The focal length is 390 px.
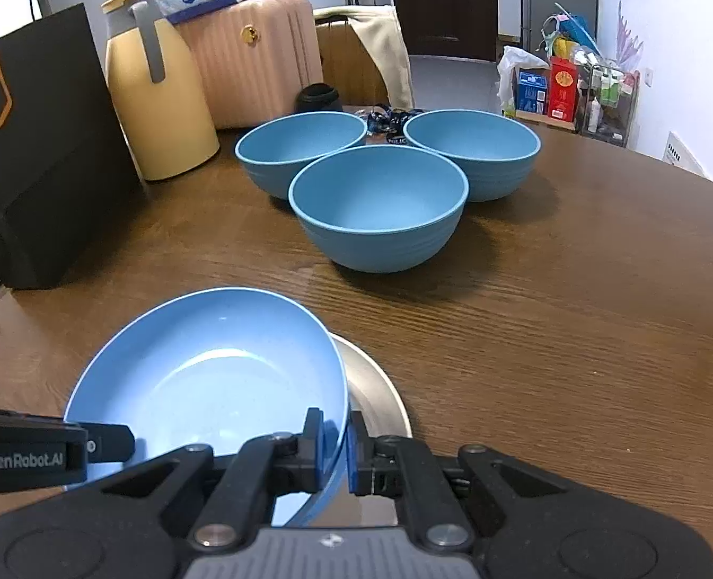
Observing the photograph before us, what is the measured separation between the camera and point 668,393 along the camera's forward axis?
22.8cm

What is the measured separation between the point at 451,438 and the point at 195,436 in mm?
155

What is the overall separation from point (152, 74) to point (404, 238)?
0.424 m

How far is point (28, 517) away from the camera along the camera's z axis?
40mm

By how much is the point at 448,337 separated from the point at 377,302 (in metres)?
0.066

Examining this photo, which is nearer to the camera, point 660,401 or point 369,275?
point 660,401

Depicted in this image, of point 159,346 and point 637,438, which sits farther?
point 637,438

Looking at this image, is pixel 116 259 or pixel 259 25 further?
pixel 259 25

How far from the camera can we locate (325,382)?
0.159m

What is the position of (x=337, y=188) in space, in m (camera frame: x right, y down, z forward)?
(-0.018, -0.098, 0.372)

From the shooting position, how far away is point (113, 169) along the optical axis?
49.2cm

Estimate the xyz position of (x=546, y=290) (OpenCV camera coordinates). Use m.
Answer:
(0.166, -0.002, 0.315)

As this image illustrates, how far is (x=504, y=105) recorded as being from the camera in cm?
213.3

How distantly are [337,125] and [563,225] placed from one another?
0.287m

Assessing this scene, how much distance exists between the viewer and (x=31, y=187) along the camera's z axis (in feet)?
1.111

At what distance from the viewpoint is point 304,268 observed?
1.181ft

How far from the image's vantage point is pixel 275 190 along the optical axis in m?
0.402

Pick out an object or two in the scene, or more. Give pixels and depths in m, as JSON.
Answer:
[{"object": "cream plate", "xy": [379, 395], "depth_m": 0.234}, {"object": "yellow thermos jug", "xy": [154, 87], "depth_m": 0.443}, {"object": "black paper bag", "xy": [31, 156], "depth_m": 0.329}]
